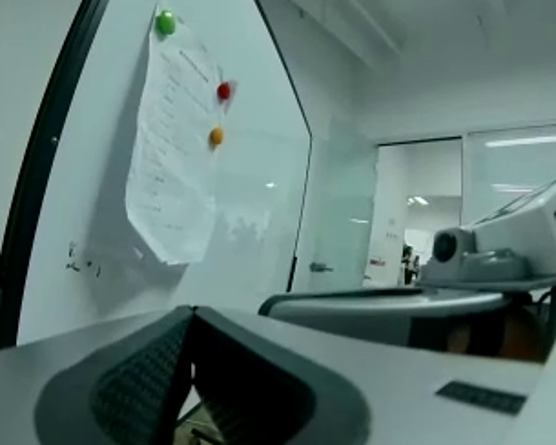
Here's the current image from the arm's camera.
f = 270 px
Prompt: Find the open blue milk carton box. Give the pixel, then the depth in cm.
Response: I can't tell, because I don't see any open blue milk carton box.

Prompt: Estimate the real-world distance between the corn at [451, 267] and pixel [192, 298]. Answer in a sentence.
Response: The camera can't see the corn from here.

